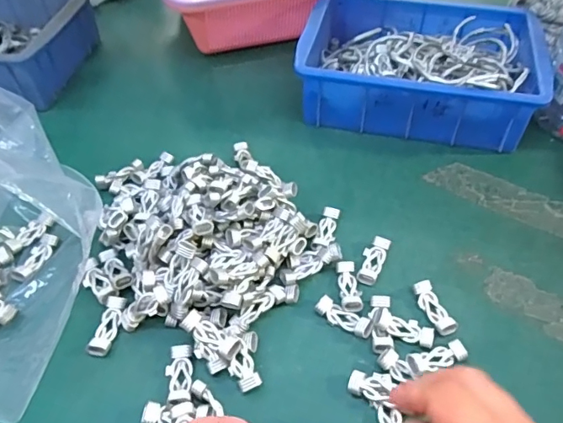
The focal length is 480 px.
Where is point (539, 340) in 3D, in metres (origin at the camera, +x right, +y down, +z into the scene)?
(0.190, 0.095, 0.345)

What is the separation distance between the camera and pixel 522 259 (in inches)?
15.45

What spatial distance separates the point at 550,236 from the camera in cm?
40.8

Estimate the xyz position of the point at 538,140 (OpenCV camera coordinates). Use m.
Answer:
(0.267, -0.074, 0.487)

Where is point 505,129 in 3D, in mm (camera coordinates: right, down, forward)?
(216, -79, 452)

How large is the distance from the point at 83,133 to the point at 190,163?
0.143 meters

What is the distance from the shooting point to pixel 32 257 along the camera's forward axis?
0.399m

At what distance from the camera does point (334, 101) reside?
48.1 cm

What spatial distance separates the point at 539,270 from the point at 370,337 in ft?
0.521

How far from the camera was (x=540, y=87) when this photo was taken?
0.433 m

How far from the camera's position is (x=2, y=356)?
33.8 cm

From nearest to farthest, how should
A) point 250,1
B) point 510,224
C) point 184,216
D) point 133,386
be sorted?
point 133,386
point 184,216
point 510,224
point 250,1

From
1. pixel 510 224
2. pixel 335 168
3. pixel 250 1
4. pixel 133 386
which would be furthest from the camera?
pixel 250 1

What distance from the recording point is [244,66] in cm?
59.3

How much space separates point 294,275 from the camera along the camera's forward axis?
0.373m

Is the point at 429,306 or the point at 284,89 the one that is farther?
the point at 284,89

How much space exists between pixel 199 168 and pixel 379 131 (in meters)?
0.193

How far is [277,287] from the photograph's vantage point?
366 millimetres

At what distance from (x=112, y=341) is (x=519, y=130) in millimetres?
408

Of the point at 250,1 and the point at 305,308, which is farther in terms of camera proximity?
the point at 250,1

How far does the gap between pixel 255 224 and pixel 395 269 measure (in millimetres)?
121

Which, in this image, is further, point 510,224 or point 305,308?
point 510,224

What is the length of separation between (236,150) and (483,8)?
1.079 feet
